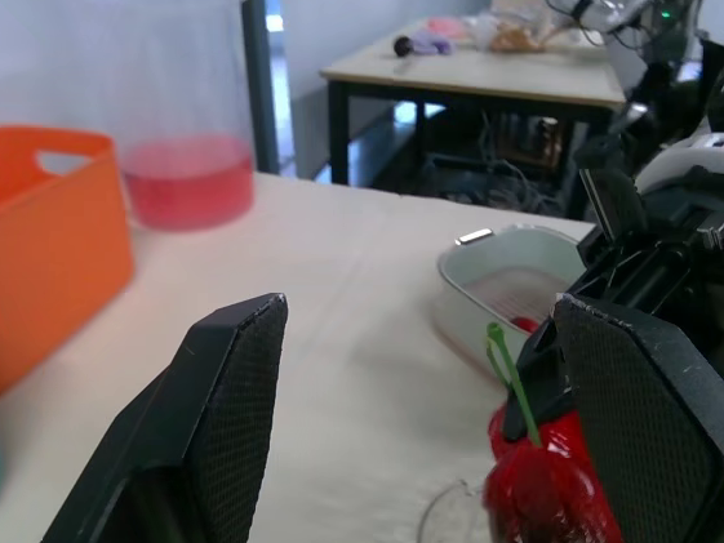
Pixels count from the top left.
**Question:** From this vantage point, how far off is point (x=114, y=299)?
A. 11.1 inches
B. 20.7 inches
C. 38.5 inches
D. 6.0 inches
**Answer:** B

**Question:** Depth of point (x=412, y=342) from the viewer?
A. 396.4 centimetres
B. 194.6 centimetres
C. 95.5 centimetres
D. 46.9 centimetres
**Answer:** D

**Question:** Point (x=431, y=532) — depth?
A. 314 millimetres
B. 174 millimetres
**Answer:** A

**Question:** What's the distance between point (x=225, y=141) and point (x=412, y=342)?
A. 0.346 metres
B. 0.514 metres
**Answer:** A

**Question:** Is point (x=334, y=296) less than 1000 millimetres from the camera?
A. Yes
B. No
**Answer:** A

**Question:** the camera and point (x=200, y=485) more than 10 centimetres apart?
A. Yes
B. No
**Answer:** B

